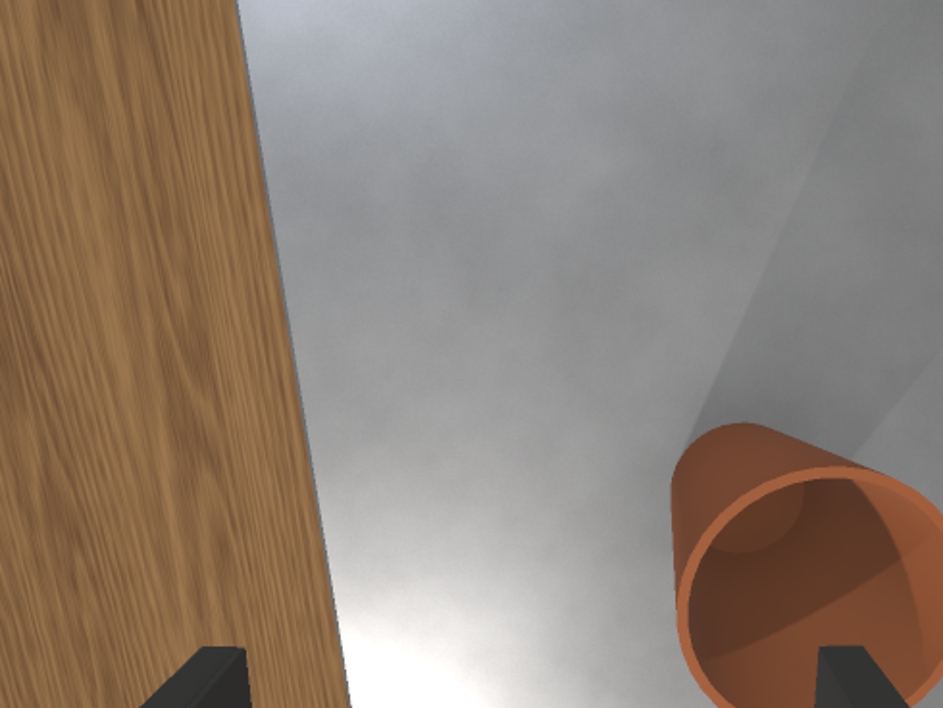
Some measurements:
Quick one: lateral offset from the jaws to the cup at pixel (805, 574)? Use millimetres. Format: JSON Positive means right. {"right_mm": 89}
Up or down in my own frame, to aim at point (695, 202)? Format: JSON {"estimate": "up"}
How far do I shift left or right to line up with point (928, 512)? Use millimetres. Format: JSON Count right as positive. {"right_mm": 99}
